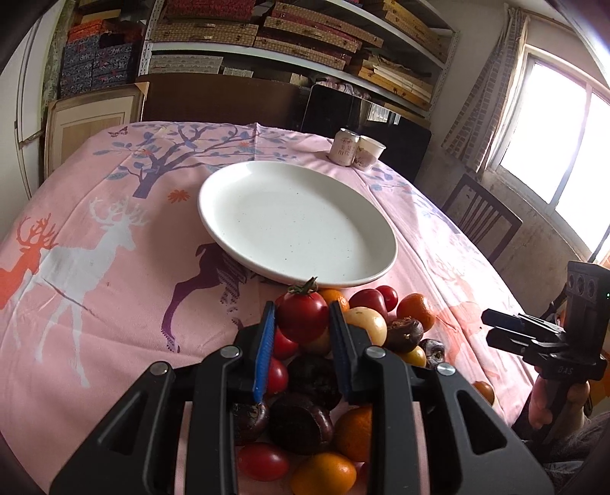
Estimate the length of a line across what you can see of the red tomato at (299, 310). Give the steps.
True span ≈ 3.2 cm
Endpoints: (289, 289), (314, 339)
Apparent span = √((314 − 289)² + (339 − 289)²) = 56 px
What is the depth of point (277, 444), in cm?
10.6
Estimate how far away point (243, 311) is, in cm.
19.4
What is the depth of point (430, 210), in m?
0.50
